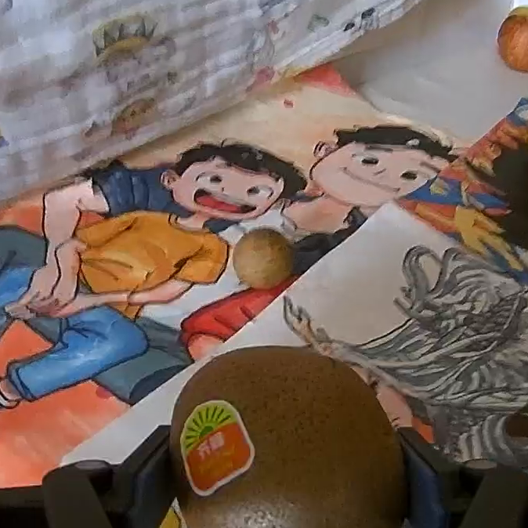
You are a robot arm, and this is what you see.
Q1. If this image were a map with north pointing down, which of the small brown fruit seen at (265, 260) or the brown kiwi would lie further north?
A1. the brown kiwi

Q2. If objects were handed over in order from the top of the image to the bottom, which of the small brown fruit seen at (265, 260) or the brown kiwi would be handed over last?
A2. the brown kiwi

